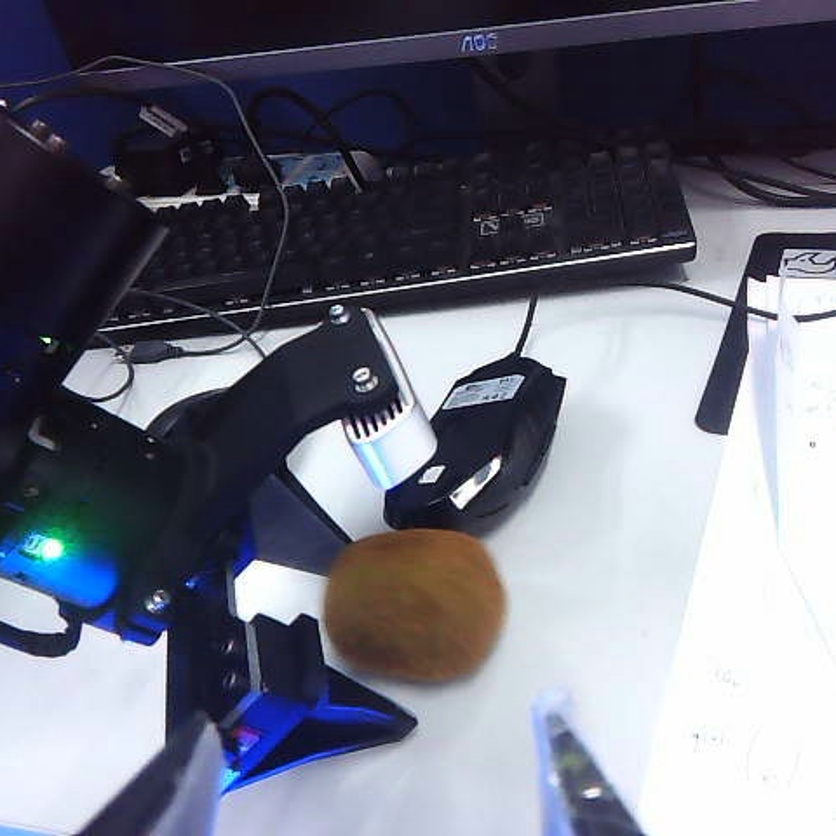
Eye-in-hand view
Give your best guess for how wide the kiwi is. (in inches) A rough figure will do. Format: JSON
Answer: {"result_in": 3}
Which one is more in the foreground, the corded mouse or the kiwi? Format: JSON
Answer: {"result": "kiwi"}
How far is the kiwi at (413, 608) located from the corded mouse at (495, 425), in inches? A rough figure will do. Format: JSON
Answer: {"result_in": 4}
